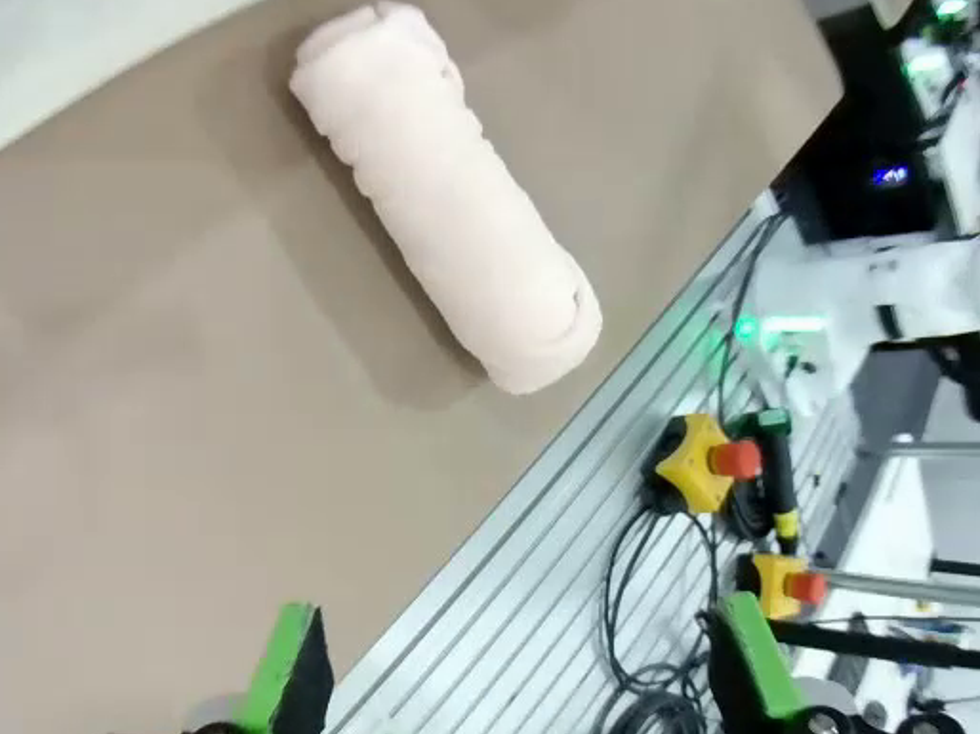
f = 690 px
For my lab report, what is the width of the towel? 6.7 cm.
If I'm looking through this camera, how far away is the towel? 29.1 cm.
